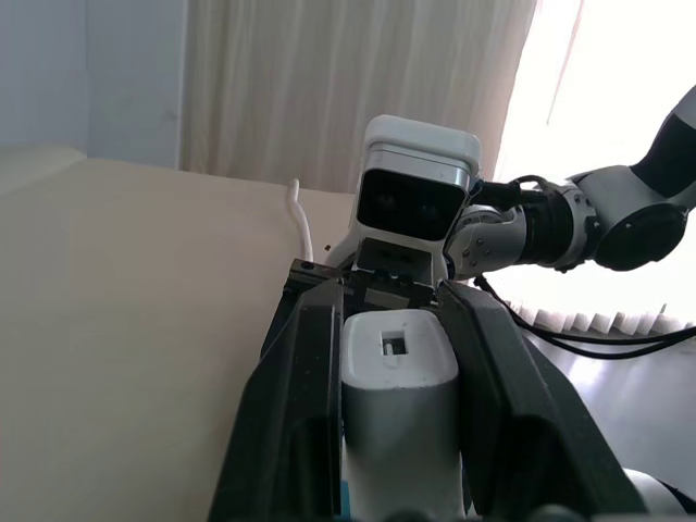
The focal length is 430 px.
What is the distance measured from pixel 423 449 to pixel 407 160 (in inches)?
4.36

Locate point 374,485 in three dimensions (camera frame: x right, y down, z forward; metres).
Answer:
(0.005, 0.042, 0.079)

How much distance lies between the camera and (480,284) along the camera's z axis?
0.986 ft

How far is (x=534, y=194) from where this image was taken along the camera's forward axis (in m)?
0.274

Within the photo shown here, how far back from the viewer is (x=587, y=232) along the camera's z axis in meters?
0.266

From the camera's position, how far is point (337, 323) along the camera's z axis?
0.080 m

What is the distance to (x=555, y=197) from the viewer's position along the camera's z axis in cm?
26.9

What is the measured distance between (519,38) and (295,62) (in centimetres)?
73.0

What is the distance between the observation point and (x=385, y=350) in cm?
8.3

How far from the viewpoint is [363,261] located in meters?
0.188

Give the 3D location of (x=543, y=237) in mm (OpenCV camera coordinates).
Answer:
(123, -16, 269)

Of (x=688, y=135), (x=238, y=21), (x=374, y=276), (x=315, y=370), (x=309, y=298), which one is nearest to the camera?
(x=315, y=370)

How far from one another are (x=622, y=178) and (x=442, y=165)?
17.9 centimetres

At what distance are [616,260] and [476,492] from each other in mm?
261

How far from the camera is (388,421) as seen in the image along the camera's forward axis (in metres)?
0.074

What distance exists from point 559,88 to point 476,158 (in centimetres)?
162.2

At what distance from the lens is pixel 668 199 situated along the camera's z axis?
264 mm

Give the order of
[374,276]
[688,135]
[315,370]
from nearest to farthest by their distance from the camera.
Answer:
[315,370] < [374,276] < [688,135]

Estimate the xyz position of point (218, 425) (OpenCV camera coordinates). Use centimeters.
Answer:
(-5.9, 7.4, 19.2)

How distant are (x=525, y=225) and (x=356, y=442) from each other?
0.228 metres

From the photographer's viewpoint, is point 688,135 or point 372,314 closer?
point 372,314

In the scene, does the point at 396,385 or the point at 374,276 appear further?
the point at 374,276
